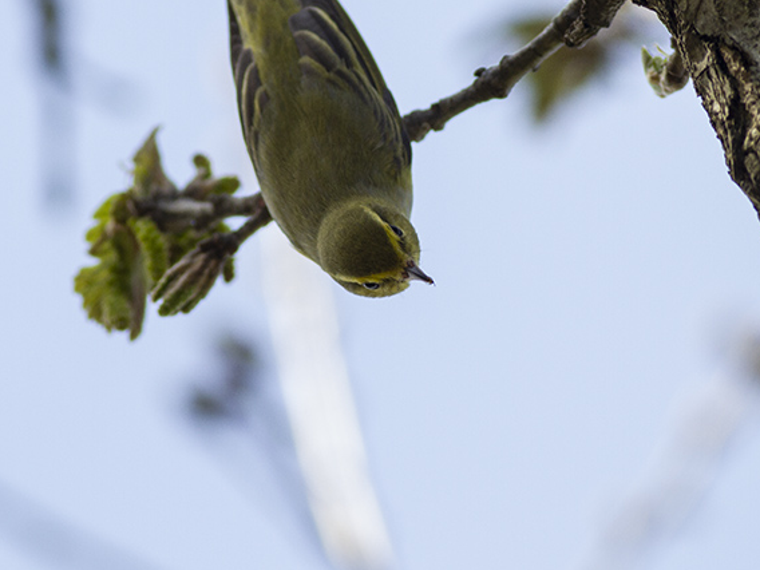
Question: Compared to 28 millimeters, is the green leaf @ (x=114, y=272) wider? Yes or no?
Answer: no

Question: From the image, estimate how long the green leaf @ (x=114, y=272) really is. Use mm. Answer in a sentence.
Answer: It's 32 millimeters long.

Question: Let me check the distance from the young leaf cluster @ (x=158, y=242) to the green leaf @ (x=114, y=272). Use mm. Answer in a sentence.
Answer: It's about 14 millimeters.

